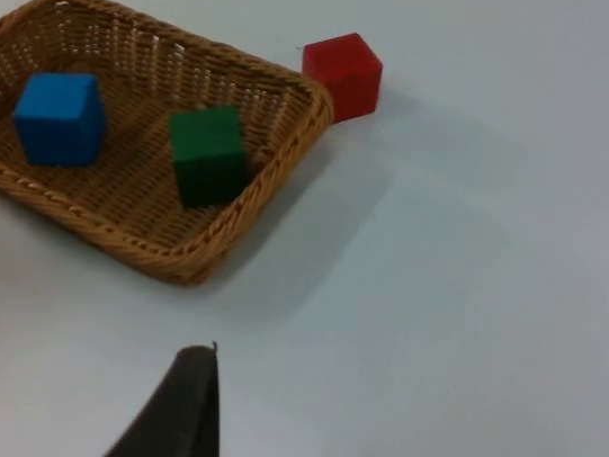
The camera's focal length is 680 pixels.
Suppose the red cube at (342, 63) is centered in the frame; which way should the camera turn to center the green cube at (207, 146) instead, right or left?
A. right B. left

B

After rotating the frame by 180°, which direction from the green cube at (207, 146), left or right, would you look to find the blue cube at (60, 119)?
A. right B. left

A

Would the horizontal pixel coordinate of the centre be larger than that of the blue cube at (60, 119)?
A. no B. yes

B

